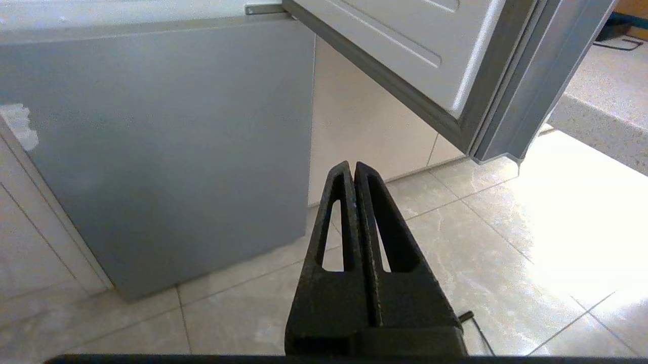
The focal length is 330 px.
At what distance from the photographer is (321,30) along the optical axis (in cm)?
57.9

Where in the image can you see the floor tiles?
(481, 242)

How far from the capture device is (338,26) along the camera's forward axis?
0.518m

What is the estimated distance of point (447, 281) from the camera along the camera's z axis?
1169 mm

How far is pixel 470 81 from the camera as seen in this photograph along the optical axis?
327mm

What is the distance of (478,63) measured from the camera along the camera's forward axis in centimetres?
31.3
